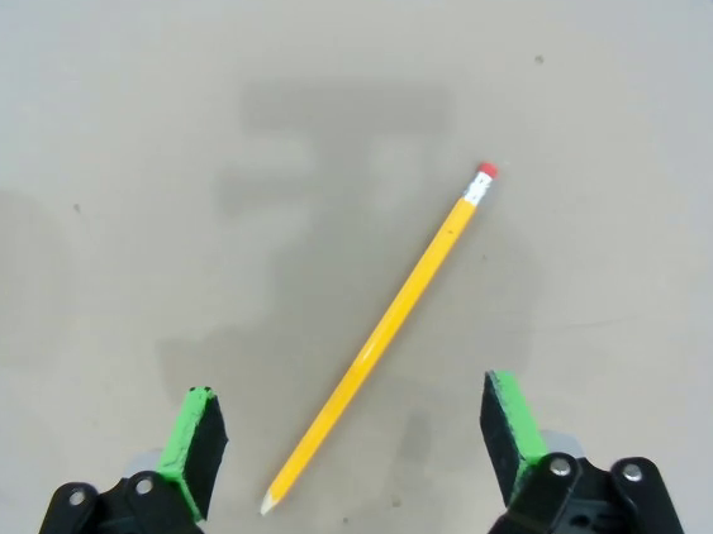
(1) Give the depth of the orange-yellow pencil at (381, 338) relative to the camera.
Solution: about 180 mm
